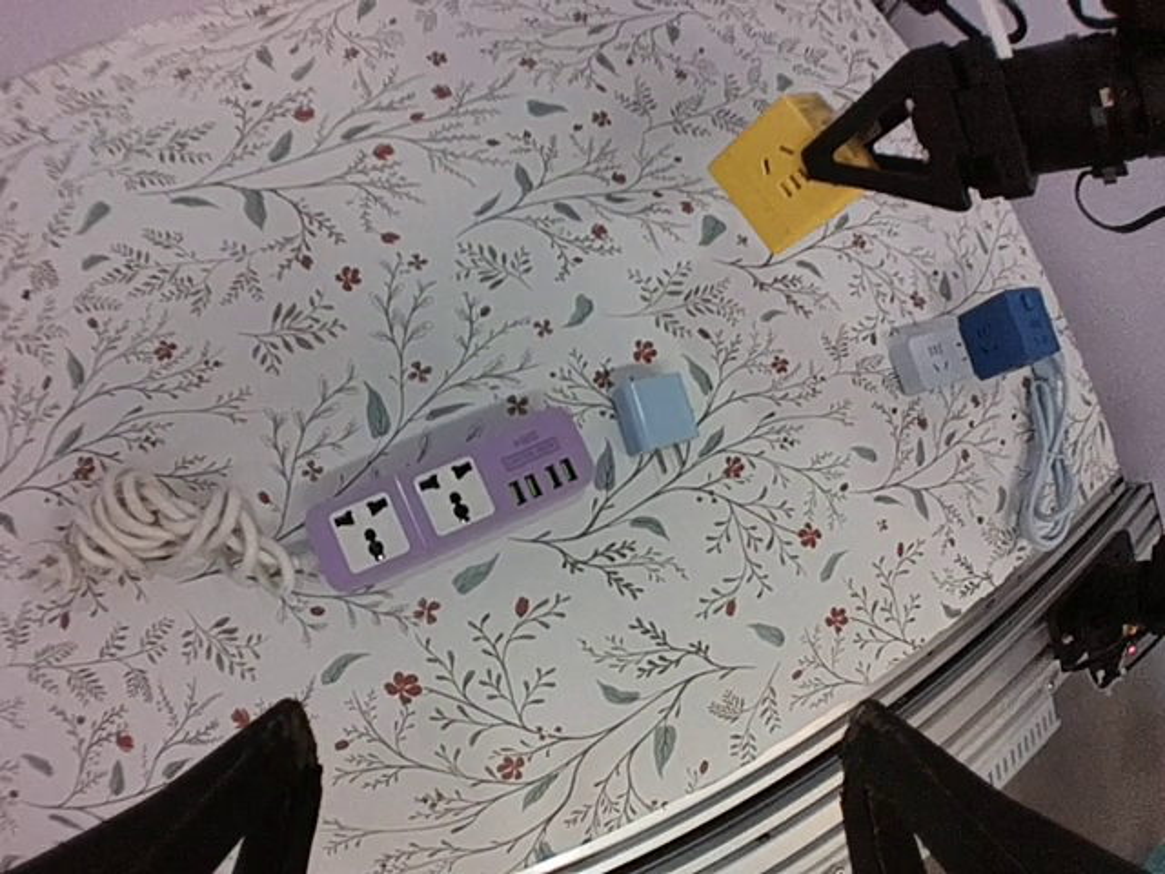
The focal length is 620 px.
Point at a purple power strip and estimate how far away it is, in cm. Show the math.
Location: (370, 536)
Edges: (319, 558), (582, 441)
Size in pixels = √((582 - 319)² + (558 - 441)²) = 288 px
Physical size ≈ 15.6 cm
Depth = focal length × physical size / size in pixels = 620 × 15.6 / 288 = 33.6 cm
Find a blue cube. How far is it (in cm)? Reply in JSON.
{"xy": [1009, 332], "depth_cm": 40.5}
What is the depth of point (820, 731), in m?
0.373
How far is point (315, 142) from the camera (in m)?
0.387
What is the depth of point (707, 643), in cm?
36.6
